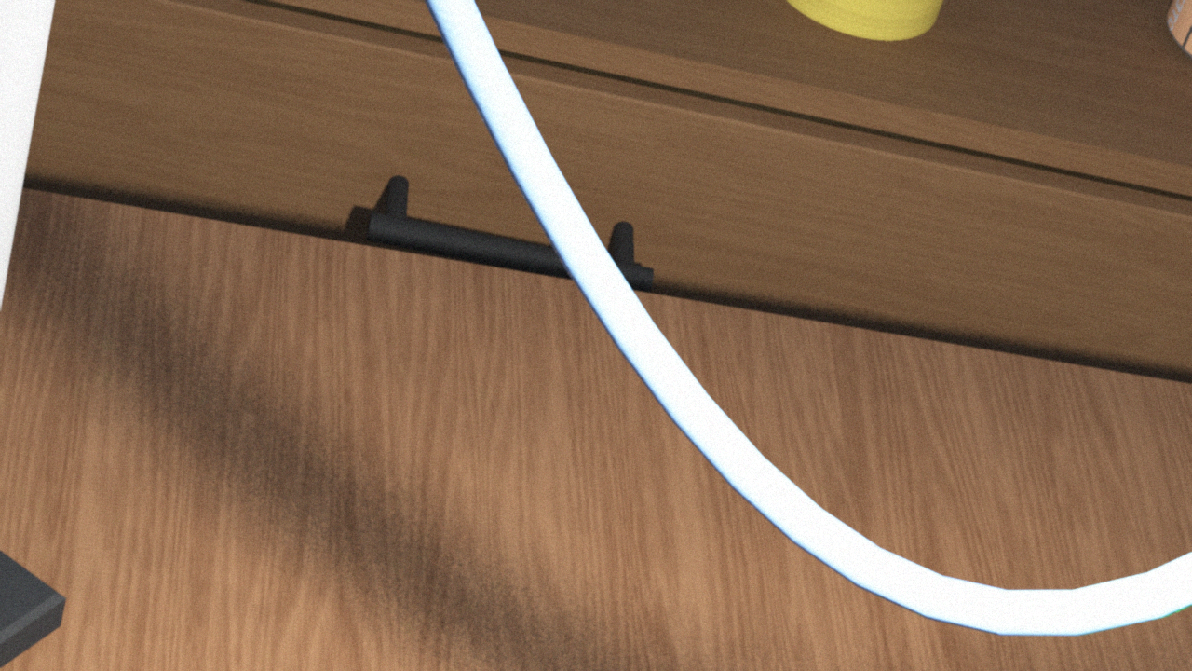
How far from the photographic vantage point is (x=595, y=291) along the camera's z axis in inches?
25.04

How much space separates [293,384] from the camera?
954mm

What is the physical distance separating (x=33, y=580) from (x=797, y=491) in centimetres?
28.6

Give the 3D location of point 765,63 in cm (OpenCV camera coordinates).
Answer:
(6.4, -10.2, 115.4)

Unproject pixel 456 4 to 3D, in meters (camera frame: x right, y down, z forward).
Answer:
(-0.029, -0.068, 0.627)

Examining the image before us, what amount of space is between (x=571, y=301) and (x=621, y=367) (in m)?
0.03

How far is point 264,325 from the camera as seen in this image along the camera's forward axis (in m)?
0.97

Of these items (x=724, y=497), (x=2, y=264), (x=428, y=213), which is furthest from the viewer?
(x=428, y=213)

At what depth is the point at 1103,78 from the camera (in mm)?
1209

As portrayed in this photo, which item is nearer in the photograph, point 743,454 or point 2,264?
point 743,454

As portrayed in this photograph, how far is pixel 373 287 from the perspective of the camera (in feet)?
3.29

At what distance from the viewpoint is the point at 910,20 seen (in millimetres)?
1188

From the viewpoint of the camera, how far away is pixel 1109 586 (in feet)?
1.96

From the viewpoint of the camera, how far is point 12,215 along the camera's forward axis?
2.436 ft

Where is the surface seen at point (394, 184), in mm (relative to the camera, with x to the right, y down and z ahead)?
(-76, -57, 1156)

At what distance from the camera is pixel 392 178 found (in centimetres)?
115.9

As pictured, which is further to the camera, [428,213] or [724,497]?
[428,213]

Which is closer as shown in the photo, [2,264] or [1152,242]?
[2,264]

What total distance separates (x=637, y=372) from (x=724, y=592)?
303 mm

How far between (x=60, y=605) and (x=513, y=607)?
13.8cm

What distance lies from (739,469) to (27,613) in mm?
273

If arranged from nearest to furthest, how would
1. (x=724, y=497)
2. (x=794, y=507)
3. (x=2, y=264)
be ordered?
1. (x=794, y=507)
2. (x=2, y=264)
3. (x=724, y=497)

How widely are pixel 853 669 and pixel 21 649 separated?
0.25m
